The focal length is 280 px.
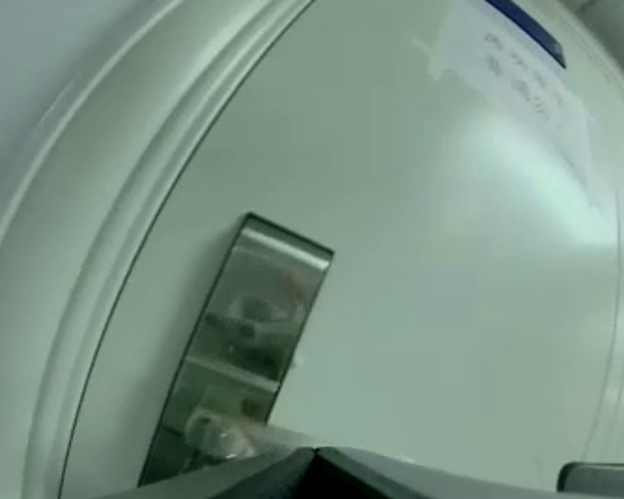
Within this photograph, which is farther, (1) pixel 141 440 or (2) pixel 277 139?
(2) pixel 277 139

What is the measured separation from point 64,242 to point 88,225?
0.066 feet

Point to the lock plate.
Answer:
(243,342)

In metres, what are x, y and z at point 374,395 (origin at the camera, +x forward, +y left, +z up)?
(0.195, -0.050, -0.111)

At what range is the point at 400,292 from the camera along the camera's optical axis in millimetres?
219

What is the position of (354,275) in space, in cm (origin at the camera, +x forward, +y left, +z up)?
(21.2, -3.2, -1.9)

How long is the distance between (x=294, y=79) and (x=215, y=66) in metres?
0.067

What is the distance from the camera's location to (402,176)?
24.3 cm

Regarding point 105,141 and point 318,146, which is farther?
point 318,146

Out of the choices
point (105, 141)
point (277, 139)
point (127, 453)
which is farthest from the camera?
point (277, 139)

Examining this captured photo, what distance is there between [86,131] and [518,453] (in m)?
0.490

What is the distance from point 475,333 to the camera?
23.0cm

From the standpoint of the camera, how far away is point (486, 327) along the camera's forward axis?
0.234 metres

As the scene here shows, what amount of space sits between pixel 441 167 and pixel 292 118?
0.144 metres

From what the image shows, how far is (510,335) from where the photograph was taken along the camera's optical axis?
0.240m

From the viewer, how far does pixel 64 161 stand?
0.156m

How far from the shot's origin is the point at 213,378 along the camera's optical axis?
0.527ft

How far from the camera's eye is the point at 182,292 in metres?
0.174
